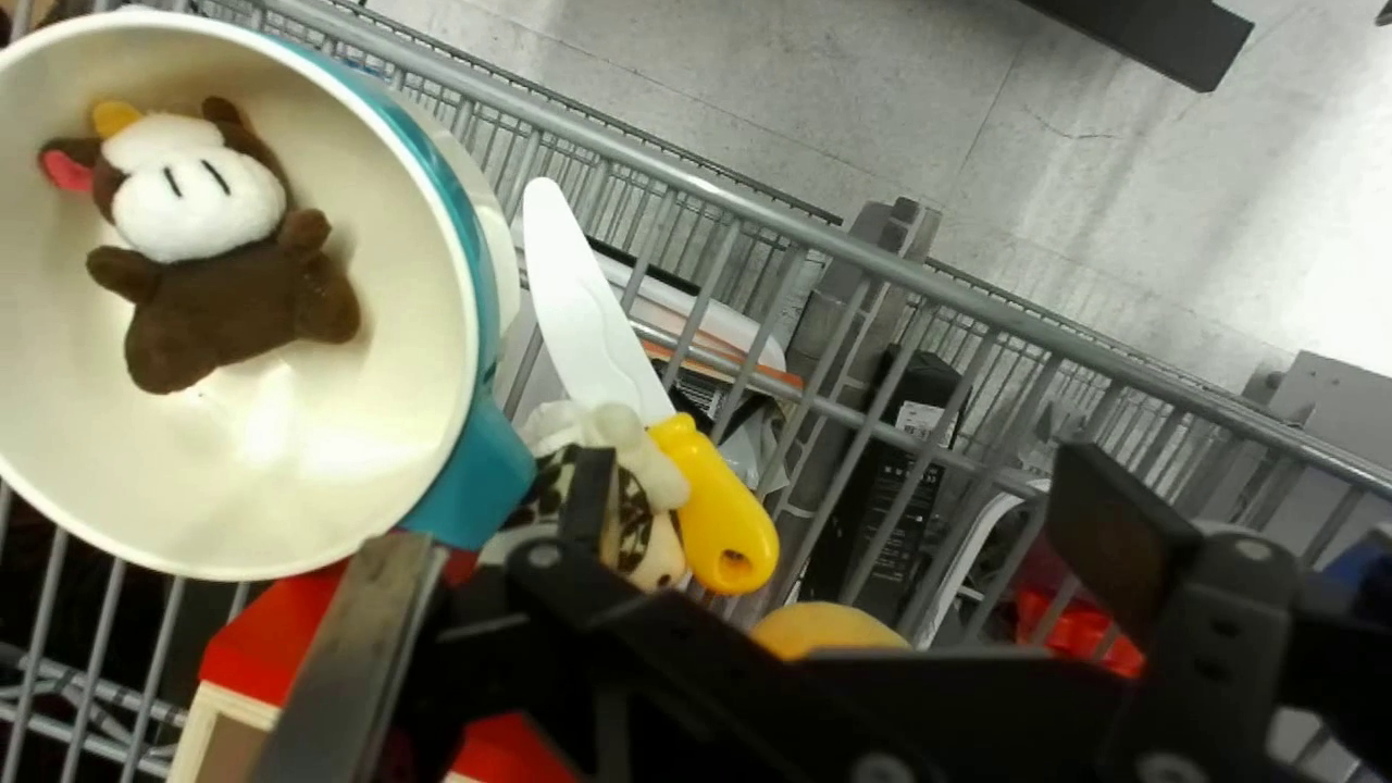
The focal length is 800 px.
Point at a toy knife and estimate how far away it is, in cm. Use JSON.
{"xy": [586, 310], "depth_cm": 22.8}
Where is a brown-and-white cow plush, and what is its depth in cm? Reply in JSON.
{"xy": [213, 244], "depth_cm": 19.2}
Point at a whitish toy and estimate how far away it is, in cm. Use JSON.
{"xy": [647, 462], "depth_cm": 21.6}
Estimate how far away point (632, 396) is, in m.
0.230
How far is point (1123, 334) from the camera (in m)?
0.960
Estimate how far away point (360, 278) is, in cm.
22.4
